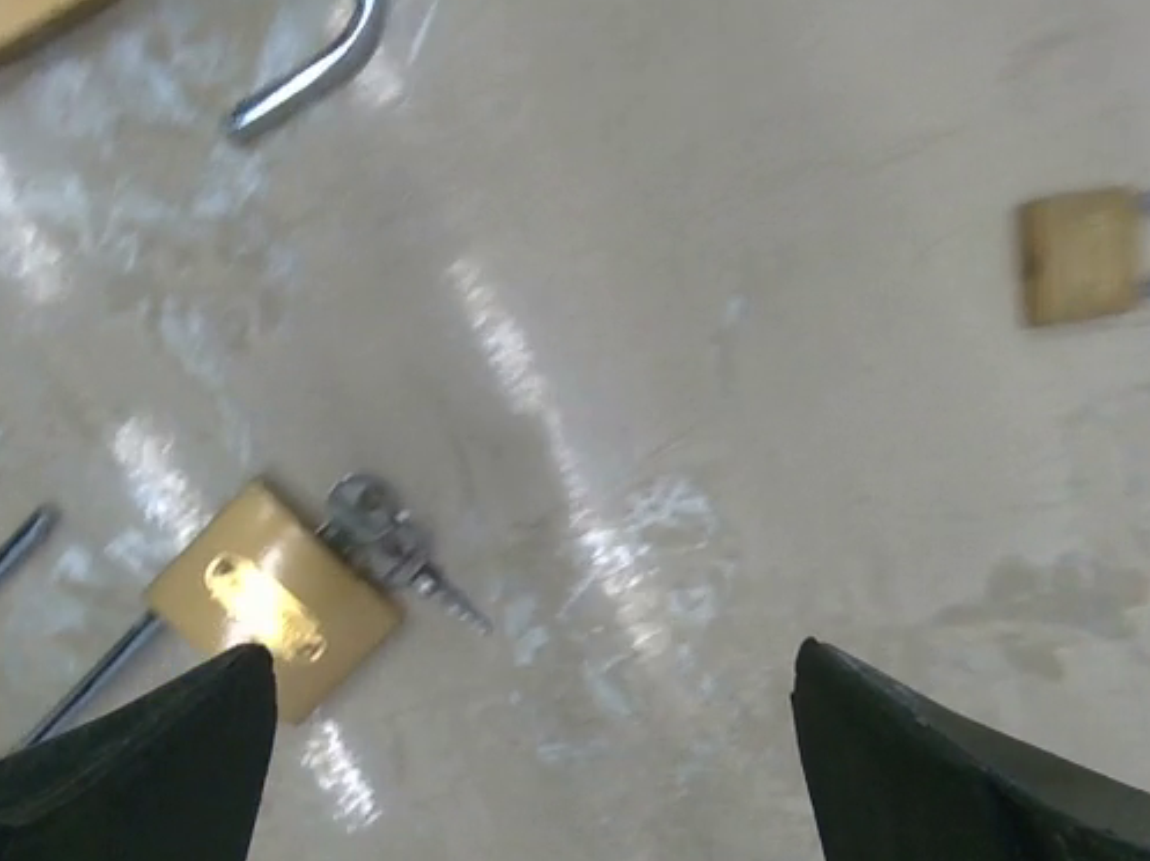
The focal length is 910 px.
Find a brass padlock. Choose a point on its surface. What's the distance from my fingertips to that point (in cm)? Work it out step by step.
Where the fingertips would meet: at (532, 660), depth ≈ 14.9 cm
Brass padlock: at (1081, 237), depth ≈ 26.4 cm
Forward = object depth - fingertip depth = 26.4 - 14.9 = 11.5 cm
Right of the fingertips ≈ 16.0 cm
Down from the fingertips ≈ -11.0 cm
Straight-line distance = √(forward² + right² + down²) = √(11.5² + 16.0² + (-11.0)²) = 22.6 cm
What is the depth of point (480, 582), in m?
0.27
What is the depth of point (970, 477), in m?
0.28
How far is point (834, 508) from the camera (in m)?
0.28
